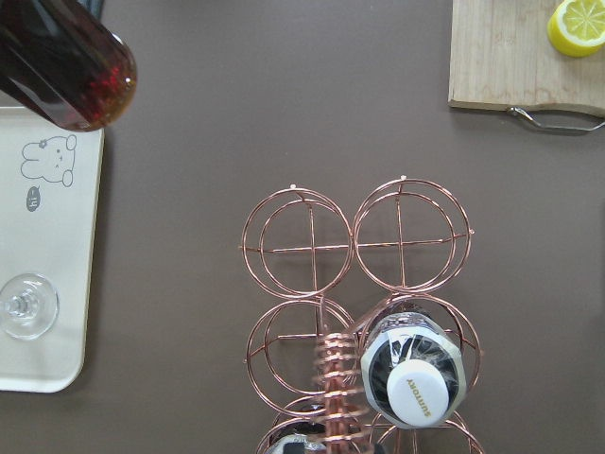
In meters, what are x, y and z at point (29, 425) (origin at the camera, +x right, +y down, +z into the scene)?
(-0.286, 0.205, 0.458)

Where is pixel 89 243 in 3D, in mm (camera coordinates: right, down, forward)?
(-229, 15, 471)

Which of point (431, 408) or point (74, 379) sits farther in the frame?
point (74, 379)

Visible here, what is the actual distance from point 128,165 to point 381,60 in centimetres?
30.3

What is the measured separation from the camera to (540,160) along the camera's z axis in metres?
0.454

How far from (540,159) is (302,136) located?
0.817 ft

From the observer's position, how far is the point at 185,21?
1.657 ft

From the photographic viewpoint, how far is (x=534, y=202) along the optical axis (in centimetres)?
45.0

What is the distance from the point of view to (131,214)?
48.1 centimetres

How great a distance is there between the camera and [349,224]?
460 millimetres

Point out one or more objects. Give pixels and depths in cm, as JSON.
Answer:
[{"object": "basket", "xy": [312, 246], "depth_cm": 45.9}]

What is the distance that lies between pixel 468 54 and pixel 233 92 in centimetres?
25.4

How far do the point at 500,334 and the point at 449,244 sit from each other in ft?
0.331

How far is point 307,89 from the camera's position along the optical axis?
48.4 centimetres

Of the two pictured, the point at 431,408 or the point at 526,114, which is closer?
the point at 431,408

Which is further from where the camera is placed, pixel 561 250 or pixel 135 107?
pixel 135 107

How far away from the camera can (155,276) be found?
0.470 m

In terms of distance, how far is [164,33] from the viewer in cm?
50.5
